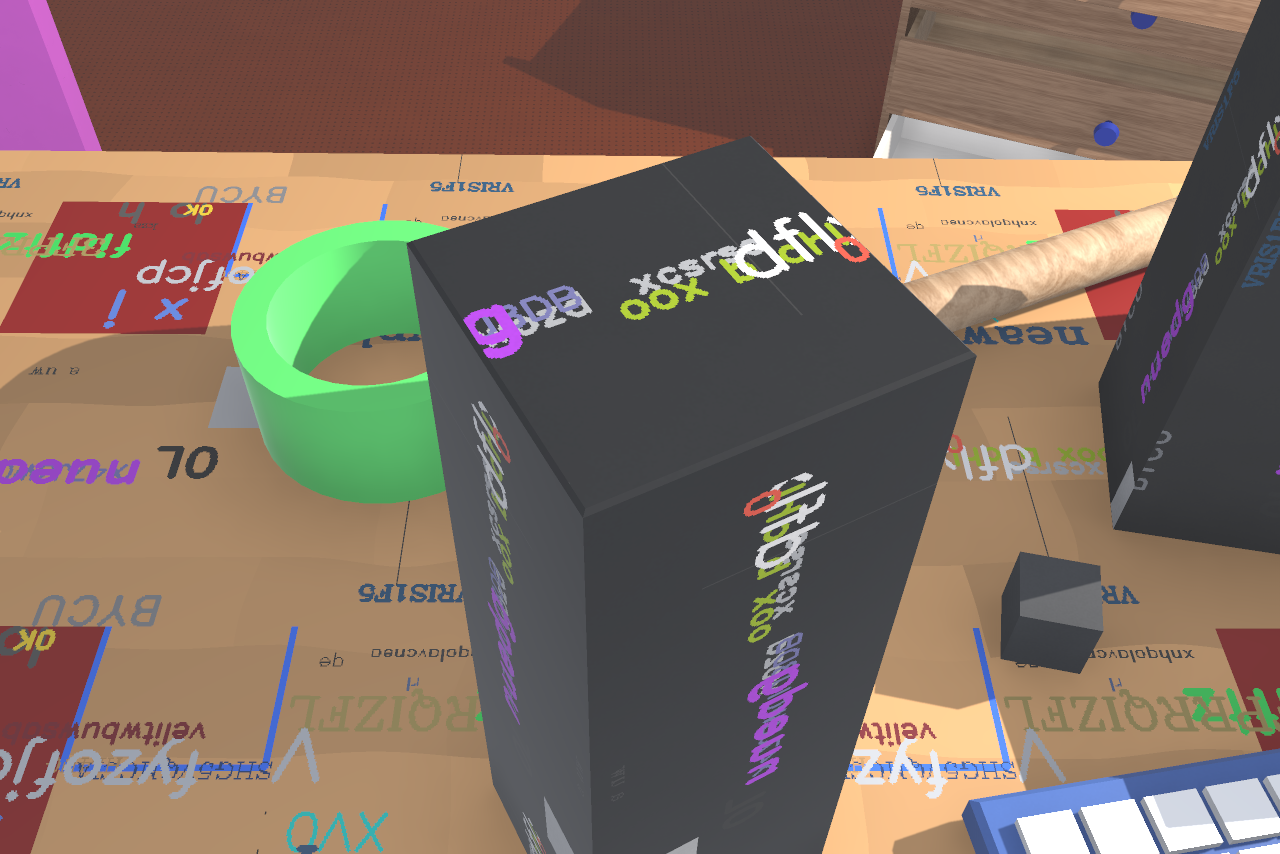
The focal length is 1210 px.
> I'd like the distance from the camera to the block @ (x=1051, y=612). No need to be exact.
38 centimetres
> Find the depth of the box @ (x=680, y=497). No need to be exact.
18 centimetres
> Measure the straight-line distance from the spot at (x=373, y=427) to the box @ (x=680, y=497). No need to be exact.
24 centimetres
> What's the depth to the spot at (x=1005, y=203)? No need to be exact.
56 centimetres
